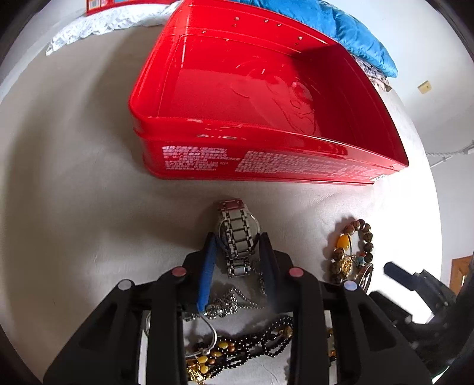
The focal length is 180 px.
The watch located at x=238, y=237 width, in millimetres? 26 millimetres
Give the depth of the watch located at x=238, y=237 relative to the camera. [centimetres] 11.4 centimetres
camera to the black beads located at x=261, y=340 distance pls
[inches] 4.3 inches
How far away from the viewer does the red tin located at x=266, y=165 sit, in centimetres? 11.5 centimetres
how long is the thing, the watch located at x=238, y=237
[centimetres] 5.5 centimetres
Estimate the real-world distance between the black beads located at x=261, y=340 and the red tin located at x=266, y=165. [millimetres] 133 millimetres
